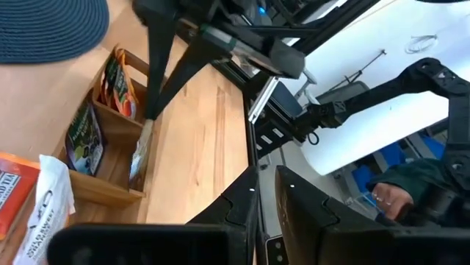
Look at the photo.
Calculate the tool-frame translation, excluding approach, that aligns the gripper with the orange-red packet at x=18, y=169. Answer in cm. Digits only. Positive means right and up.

-18.9, -3.7

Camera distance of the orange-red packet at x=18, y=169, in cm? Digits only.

19.2

